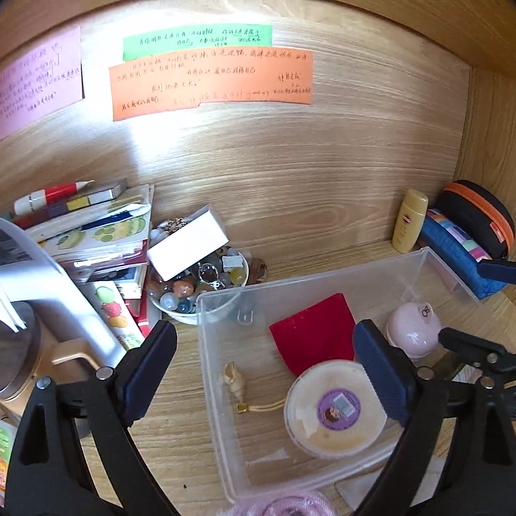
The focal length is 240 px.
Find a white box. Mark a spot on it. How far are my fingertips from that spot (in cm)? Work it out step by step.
Where the fingertips would meet: at (264, 320), depth ≈ 13.1 cm
White box: at (185, 242), depth ≈ 20.5 cm
Forward = object depth - fingertip depth = 20.5 - 13.1 = 7.4 cm
Right of the fingertips ≈ -6.9 cm
Down from the fingertips ≈ -4.7 cm
Total distance = √(forward² + right² + down²) = √(7.4² + (-6.9)² + (-4.7)²) = 11.2 cm
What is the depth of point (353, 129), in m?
0.258
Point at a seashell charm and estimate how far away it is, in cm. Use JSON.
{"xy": [234, 381], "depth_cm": 19.2}
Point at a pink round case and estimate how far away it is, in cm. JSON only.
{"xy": [414, 328], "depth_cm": 19.8}
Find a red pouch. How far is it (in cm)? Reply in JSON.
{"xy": [315, 332], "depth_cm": 21.5}
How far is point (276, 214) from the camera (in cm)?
30.0
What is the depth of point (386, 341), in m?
0.087
